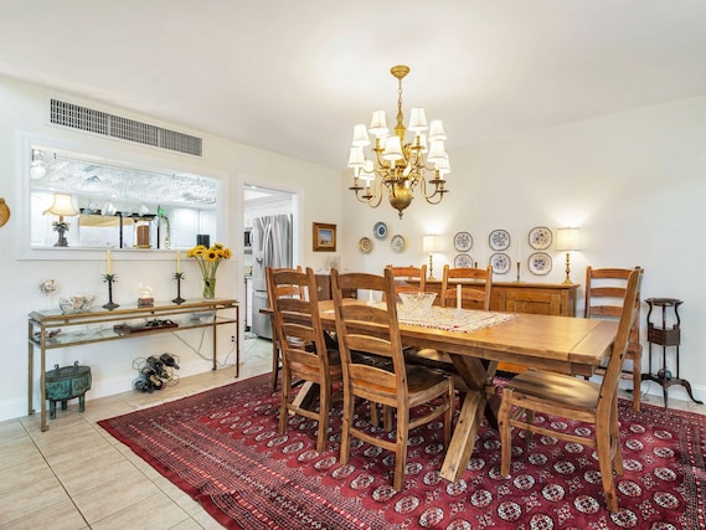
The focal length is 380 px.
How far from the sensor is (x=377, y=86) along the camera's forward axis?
2.91 m

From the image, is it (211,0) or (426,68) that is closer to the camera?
(211,0)

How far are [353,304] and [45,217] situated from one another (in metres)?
2.98

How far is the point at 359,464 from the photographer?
7.00 feet

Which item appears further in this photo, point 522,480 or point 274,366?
point 274,366

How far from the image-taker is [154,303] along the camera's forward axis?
3.55 meters

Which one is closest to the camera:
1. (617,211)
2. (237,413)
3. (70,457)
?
(70,457)

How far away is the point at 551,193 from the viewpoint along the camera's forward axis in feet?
12.6

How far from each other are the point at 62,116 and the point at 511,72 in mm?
3514

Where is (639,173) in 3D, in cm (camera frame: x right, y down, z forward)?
(261, -83, 332)

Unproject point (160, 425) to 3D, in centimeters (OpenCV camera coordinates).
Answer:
(-136, 113, 274)

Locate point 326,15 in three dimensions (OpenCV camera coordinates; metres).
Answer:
(-0.14, -1.36, 2.07)

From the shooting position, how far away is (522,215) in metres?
4.04

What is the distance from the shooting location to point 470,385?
229 centimetres

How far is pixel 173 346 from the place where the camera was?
3.86 meters

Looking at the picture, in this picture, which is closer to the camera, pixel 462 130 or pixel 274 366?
pixel 274 366

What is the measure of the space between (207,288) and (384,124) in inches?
99.7

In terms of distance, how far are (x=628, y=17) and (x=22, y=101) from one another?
414 cm

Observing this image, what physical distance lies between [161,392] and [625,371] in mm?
4147

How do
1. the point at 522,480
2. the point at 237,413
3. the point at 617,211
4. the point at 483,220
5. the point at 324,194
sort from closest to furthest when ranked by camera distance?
the point at 522,480
the point at 237,413
the point at 617,211
the point at 483,220
the point at 324,194

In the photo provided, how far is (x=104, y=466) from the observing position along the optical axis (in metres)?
2.22

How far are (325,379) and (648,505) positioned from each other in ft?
5.61

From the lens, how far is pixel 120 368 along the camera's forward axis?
3497mm
